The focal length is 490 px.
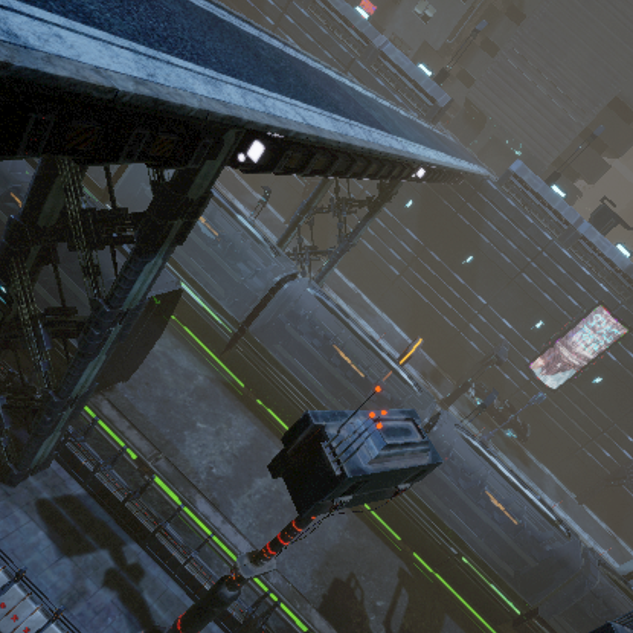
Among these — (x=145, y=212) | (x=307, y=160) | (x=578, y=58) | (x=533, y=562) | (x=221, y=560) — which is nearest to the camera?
(x=145, y=212)

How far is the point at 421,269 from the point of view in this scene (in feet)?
114

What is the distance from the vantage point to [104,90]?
171 inches

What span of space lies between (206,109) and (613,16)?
42995mm

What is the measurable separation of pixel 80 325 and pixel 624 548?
38264 millimetres

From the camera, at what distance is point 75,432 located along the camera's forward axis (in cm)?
1571

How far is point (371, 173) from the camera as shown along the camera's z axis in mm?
15576

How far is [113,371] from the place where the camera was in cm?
1683

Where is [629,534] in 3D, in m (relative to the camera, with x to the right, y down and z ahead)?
(22.92, 16.00, 32.86)

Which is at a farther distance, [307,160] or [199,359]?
[199,359]

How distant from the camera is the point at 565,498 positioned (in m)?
32.5

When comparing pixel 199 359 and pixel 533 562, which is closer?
pixel 533 562

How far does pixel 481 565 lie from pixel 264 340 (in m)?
13.2

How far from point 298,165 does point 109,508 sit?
10.8 meters

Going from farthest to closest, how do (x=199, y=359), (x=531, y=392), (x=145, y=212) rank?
(x=531, y=392) > (x=199, y=359) > (x=145, y=212)

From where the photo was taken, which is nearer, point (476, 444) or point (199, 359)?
point (476, 444)

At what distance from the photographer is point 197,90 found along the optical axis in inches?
233

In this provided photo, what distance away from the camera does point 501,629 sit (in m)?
20.2

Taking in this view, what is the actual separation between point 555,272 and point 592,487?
52.1ft

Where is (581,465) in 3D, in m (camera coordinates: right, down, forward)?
(19.35, 10.90, 33.21)

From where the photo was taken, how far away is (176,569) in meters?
13.9

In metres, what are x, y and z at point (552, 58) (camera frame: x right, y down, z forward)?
(18.78, -20.30, 37.57)

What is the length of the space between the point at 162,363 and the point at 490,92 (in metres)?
34.8
